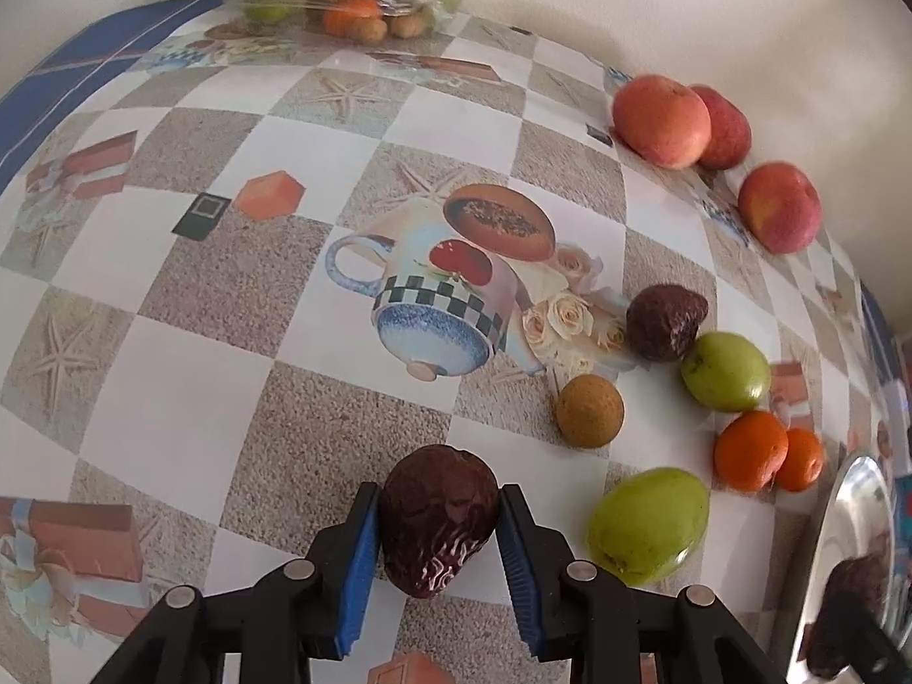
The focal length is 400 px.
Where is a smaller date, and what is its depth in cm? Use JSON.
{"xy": [439, 527], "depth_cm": 10.2}
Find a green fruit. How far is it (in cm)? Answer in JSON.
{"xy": [649, 527], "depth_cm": 11.0}
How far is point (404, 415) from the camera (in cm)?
14.0
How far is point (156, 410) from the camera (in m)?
0.120
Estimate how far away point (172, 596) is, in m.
0.062
